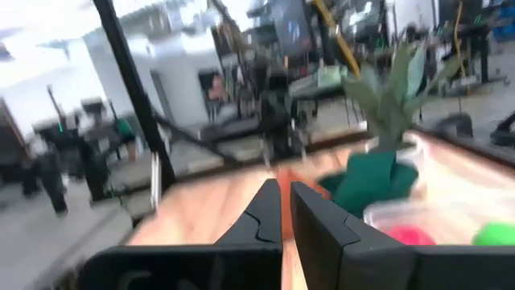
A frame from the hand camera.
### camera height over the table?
27.0 centimeters

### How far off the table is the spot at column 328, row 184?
2.6 centimeters

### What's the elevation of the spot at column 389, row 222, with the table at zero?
6.0 centimeters

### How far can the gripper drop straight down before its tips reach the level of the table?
22.0 centimeters

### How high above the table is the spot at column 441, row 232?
2.3 centimeters

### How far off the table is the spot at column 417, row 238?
6.1 centimeters

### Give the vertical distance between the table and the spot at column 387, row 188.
6.3 centimeters

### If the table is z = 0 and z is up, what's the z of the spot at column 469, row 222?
3.9 centimeters

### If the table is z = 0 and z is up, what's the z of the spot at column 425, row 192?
0.0 centimeters

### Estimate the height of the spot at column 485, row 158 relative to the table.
0.0 centimeters

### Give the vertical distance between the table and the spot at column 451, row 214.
5.4 centimeters

